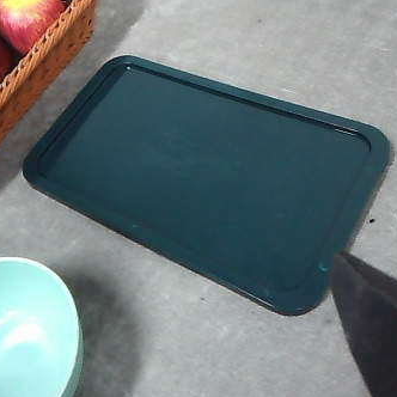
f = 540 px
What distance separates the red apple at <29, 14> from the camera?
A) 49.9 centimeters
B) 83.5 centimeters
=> A
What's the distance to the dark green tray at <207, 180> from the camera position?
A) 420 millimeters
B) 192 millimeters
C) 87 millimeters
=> A
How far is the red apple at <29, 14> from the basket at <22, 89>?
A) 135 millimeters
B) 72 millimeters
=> B
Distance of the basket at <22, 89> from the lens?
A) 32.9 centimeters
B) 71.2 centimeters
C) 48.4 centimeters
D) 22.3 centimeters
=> C
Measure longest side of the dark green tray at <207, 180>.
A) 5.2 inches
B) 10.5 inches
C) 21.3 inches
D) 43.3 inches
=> B
